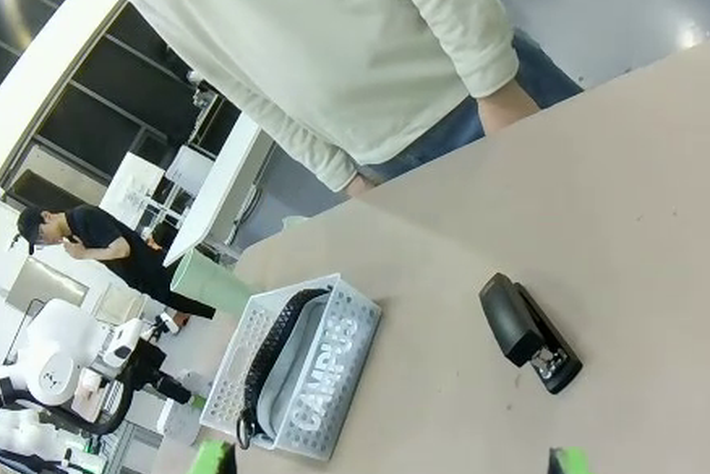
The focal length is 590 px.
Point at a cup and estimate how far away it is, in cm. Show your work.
Location: (213, 283)
Opposite edges: (200, 301), (221, 265)
Span in pixels = √((221 − 200)² + (301 − 265)²) = 42 px
Physical span ≈ 7.8 cm
Distance = focal length × physical span / span in pixels = 590 × 7.8 / 42 = 109.6 cm
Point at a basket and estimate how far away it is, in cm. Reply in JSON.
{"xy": [297, 362], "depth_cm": 68.4}
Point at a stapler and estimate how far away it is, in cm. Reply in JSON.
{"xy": [530, 335], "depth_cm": 40.7}
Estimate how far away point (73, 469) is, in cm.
220.8
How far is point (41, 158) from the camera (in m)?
6.10
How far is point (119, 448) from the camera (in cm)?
242.4
